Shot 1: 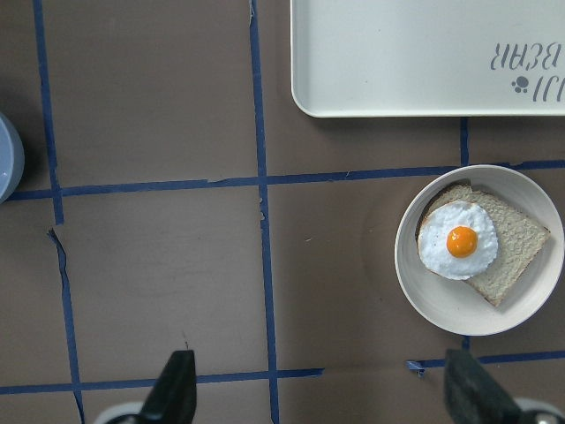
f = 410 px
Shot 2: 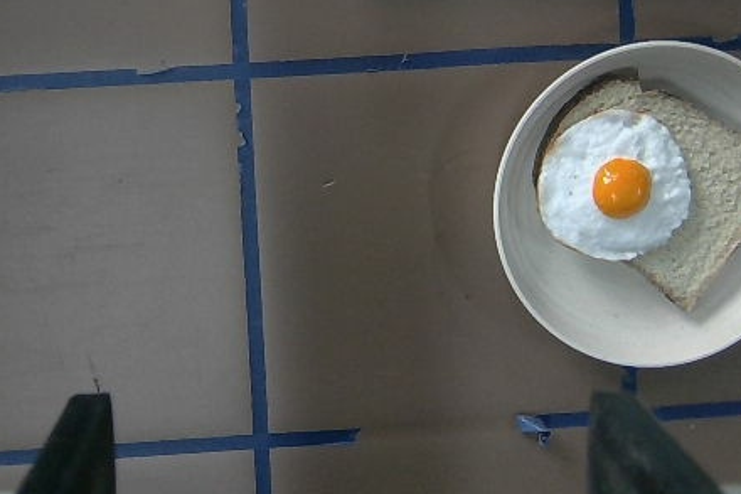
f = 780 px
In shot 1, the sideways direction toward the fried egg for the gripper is right.
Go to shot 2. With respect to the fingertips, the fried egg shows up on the right side of the frame.
